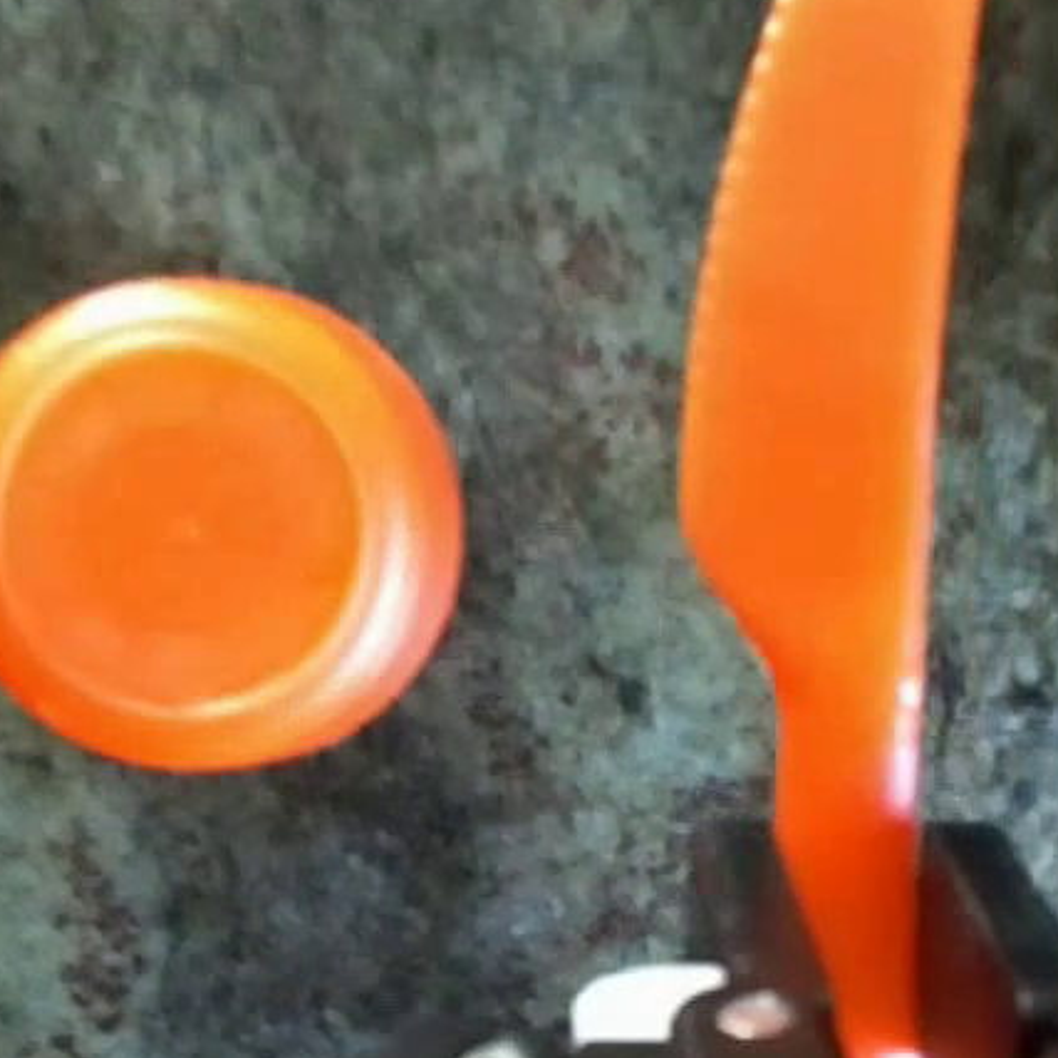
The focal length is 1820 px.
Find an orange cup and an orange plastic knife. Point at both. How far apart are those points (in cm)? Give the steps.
Orange cup: at (174, 521), depth ~ 21.4 cm
Orange plastic knife: at (826, 338), depth ~ 15.4 cm
Gap in the image plane ~ 6.7 cm
Depth gap = 21.4 - 15.4 = 6.0 cm
Straight-line distance = sqrt(gap in the image plane**2 + depth gap**2) = sqrt(6.7**2 + 6.0**2) = 9.0 cm
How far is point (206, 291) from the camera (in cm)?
21.4
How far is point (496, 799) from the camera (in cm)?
30.6
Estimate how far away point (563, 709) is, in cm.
30.5
